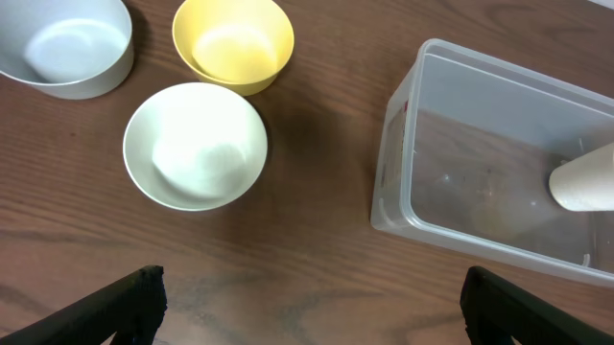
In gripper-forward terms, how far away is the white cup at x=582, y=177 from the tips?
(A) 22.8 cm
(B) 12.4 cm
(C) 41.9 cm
(A) 22.8 cm
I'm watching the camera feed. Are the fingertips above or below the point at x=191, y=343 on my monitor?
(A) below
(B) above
(B) above
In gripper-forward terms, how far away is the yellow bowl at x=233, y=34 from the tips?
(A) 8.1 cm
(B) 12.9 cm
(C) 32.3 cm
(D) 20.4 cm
(C) 32.3 cm
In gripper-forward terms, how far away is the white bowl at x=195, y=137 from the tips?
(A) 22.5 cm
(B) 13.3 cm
(A) 22.5 cm
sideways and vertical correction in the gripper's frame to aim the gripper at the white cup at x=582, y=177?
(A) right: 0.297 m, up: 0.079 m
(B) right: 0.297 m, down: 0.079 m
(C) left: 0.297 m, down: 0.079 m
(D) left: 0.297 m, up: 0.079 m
(B) right: 0.297 m, down: 0.079 m
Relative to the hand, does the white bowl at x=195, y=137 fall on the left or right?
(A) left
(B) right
(A) left
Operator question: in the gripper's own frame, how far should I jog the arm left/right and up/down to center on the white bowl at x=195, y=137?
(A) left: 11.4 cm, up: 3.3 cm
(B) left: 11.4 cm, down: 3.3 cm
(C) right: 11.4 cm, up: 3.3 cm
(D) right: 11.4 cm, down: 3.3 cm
(B) left: 11.4 cm, down: 3.3 cm
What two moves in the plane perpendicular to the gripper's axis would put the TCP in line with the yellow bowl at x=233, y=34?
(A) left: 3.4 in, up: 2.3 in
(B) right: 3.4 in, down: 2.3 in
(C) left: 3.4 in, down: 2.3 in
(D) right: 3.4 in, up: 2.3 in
(A) left: 3.4 in, up: 2.3 in
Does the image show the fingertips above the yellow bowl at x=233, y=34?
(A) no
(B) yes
(A) no
